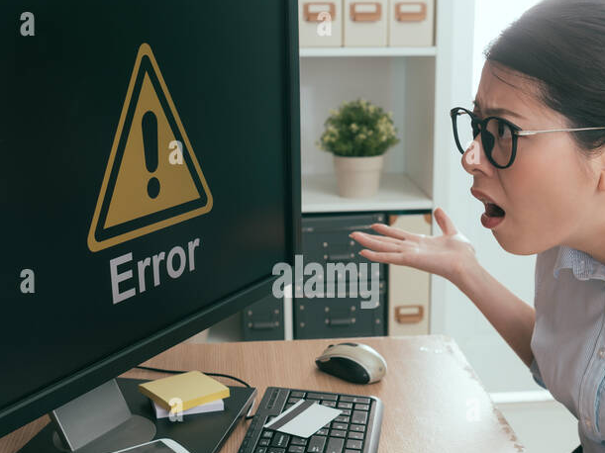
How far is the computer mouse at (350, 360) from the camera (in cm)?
131.6
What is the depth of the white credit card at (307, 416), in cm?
114.1
